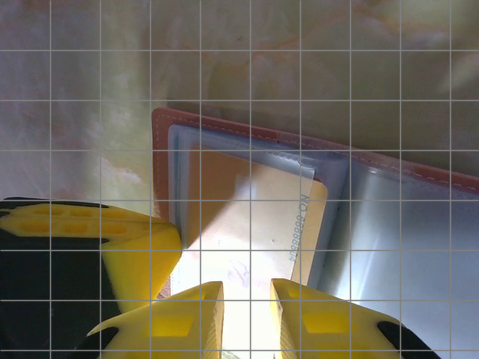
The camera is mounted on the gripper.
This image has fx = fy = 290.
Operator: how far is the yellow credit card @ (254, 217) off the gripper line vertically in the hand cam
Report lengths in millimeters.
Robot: 16 mm up.
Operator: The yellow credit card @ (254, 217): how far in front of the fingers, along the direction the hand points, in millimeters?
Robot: 20 mm.
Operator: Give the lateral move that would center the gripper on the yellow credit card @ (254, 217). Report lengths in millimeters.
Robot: 3 mm to the right.
